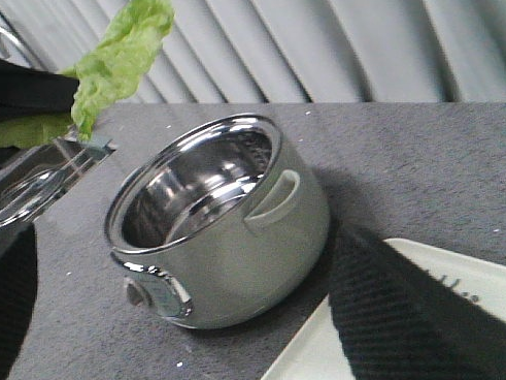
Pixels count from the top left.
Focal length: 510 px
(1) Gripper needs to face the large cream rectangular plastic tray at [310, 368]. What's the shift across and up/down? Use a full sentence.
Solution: Centering the claw on the large cream rectangular plastic tray at [310, 368] means moving it 0.112 m right and 0.288 m down.
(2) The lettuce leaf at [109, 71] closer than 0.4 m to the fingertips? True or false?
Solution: True
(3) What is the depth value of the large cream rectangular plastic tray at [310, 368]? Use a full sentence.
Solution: Seen from the camera, the large cream rectangular plastic tray at [310, 368] lies at a depth of 0.458 m.
